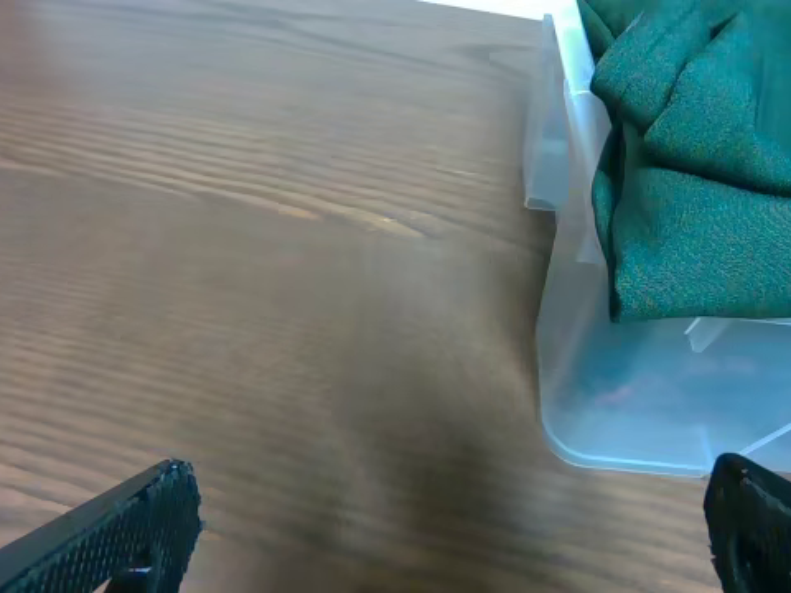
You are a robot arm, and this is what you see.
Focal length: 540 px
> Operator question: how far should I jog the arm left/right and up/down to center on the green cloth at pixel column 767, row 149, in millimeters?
Just 65 millimetres to the right and 53 millimetres up.
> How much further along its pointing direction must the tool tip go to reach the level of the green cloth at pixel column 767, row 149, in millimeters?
That'd be 36 millimetres.
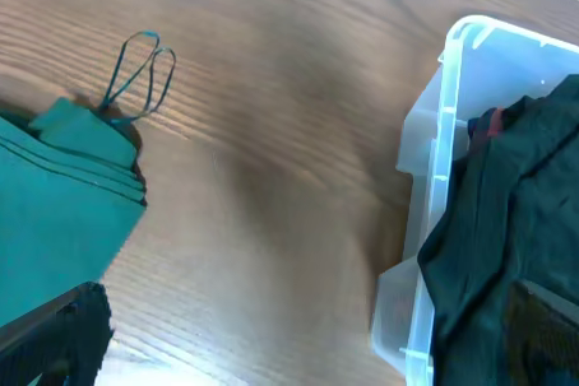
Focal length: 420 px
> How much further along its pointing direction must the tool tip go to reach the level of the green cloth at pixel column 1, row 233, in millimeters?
That'd be 191 millimetres.
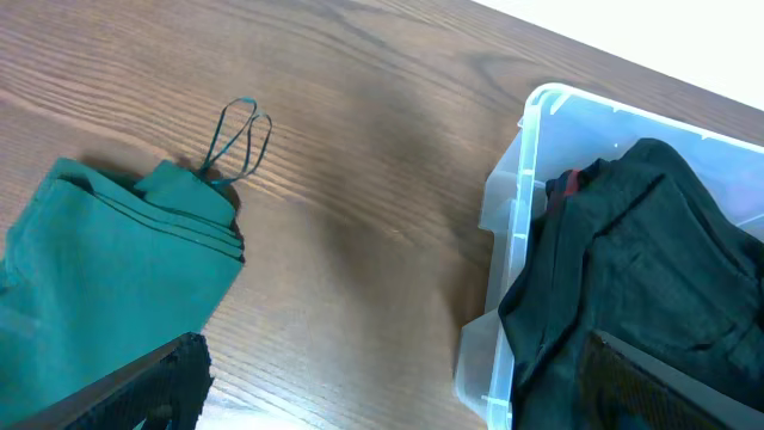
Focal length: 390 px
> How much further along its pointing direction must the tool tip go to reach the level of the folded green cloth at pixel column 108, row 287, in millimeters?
That'd be 191 millimetres.
